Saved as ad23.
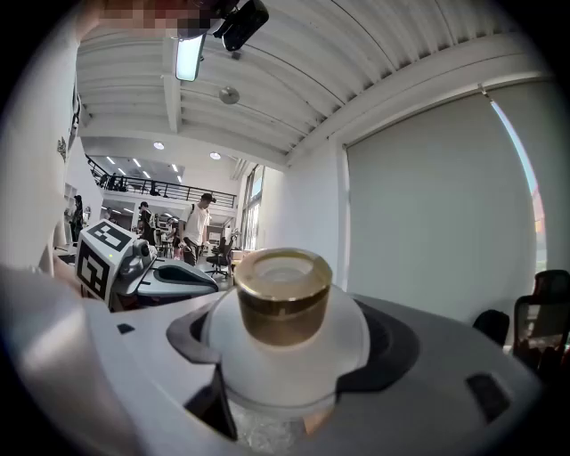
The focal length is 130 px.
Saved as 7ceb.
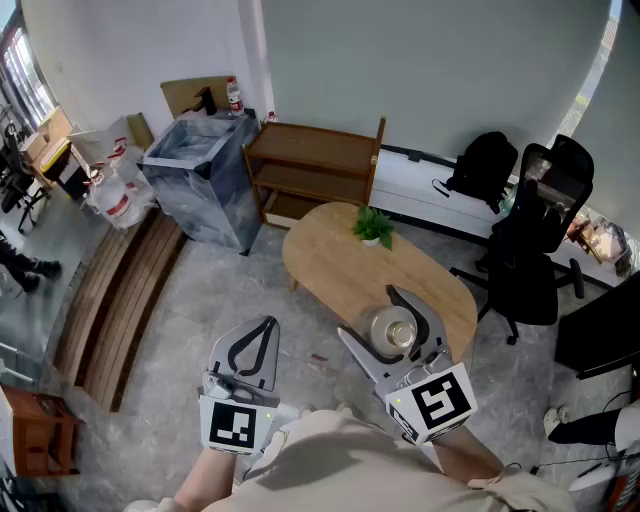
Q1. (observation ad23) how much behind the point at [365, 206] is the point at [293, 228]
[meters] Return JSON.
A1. {"estimate_m": 0.83}

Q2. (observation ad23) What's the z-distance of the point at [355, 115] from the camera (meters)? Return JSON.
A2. {"estimate_m": 1.24}

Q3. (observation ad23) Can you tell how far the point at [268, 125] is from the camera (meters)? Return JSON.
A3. {"estimate_m": 1.78}

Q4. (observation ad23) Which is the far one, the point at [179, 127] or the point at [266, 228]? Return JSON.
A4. {"estimate": "point at [266, 228]"}

